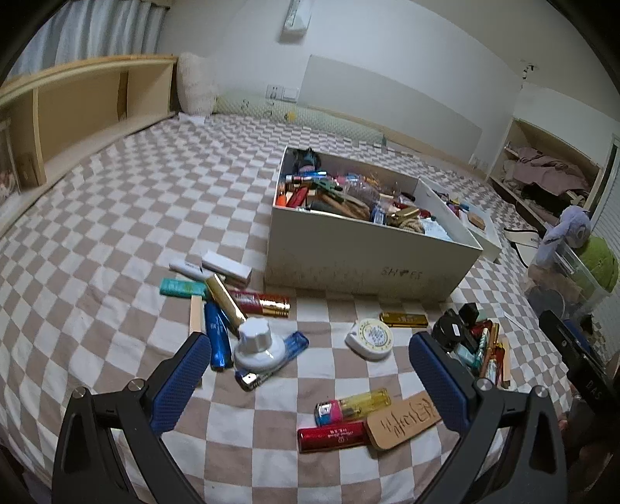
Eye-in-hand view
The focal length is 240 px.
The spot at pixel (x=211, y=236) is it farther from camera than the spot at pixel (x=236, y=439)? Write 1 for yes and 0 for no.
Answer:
1
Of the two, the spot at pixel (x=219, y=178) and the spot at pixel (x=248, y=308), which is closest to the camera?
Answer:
spot at pixel (x=248, y=308)
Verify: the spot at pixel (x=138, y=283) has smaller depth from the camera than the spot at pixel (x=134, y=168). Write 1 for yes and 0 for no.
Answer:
1
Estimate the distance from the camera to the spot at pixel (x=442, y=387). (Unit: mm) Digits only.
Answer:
71
